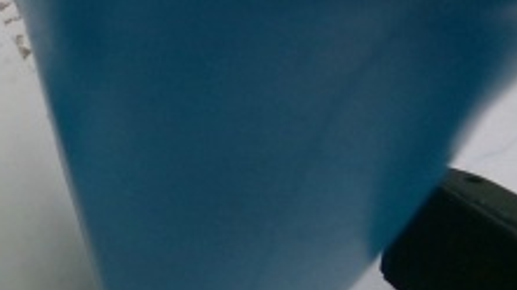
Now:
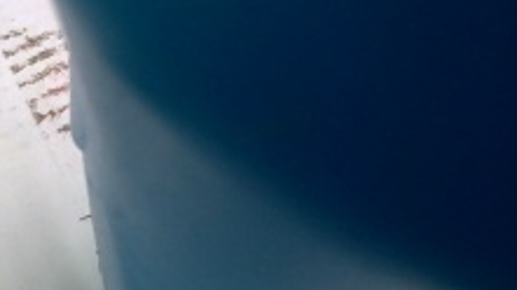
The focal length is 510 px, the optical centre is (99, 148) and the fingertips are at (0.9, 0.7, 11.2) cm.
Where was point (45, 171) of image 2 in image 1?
[32, 103]
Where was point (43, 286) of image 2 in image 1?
[33, 209]
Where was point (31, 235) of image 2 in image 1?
[20, 163]
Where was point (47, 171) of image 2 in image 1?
[34, 103]
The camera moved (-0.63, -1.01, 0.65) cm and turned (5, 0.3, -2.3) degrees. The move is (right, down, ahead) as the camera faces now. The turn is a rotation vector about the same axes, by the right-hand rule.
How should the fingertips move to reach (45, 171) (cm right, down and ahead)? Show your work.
Same point in image 1: (32, 103)
Lens distortion: small
Corrected for the turn = (32, 103) rotated by (-5, -0.3, 2.3) degrees = (31, 145)
Disparity in y = 145 - 171 = -26 px
Pixels from centre = 145 - 148 = -3 px
Depth = (focal length * move down - pixels from centre * move ahead) / disparity = (510 * (-1.01) - (-3) * 0.65) / (-26) = (-515.1 - (-1.95)) / (-26) = -513.15 / (-26) = 19.7 cm
Right of the camera = (x - centre x) * depth / focal length = (45 - 99) * 19.7 / 510 = -2.1 cm
Down from the camera = (y - centre y) * depth / focal length = (171 - 148) * 19.7 / 510 = 0.9 cm
From the fingertips = (right, down, depth) - fingertips = (-2.1, 0.9, 19.7) - (0.9, 0.7, 11.2) = (-3.0, 0.2, 8.5) cm
Would closing now pinch that exact spot? no
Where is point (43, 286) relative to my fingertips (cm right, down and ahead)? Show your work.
Same point in image 1: (33, 209)
Lens distortion: small
Corrected for the turn = (33, 209) rotated by (-5, -0.3, 2.3) degrees = (26, 252)
Disparity in y = 252 - 286 = -34 px
Pixels from centre = 252 - 148 = 104 px
Depth = (focal length * move down - pixels from centre * move ahead) / disparity = (510 * (-1.01) - 104 * 0.65) / (-34) = (-515.1 - 67.6) / (-34) = -582.7 / (-34) = 17.1 cm
Right of the camera = (x - centre x) * depth / focal length = (43 - 99) * 17.1 / 510 = -1.9 cm
Down from the camera = (y - centre y) * depth / focal length = (286 - 148) * 17.1 / 510 = 4.6 cm
From the fingertips = (right, down, depth) - fingertips = (-1.9, 4.6, 17.1) - (0.9, 0.7, 11.2) = (-2.8, 3.9, 5.9) cm
Would closing now pinch that exact spot? no
